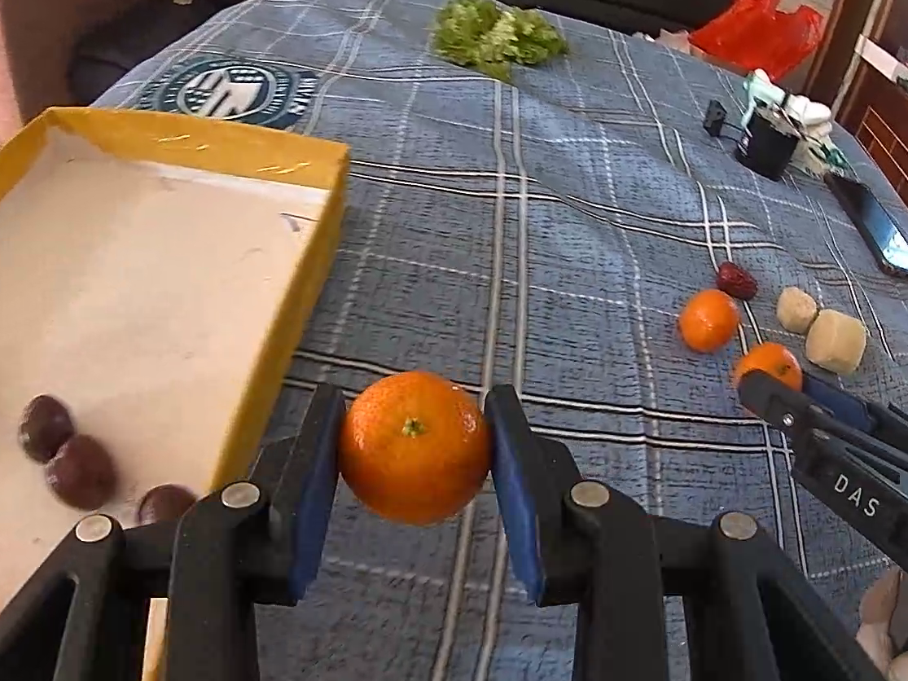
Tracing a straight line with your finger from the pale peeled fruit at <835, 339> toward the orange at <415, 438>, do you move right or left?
left
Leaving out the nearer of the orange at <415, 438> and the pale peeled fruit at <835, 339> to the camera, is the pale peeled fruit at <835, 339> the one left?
yes
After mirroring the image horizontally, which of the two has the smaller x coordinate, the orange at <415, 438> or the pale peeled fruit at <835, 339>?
the pale peeled fruit
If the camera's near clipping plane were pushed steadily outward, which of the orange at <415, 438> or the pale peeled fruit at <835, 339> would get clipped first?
the orange
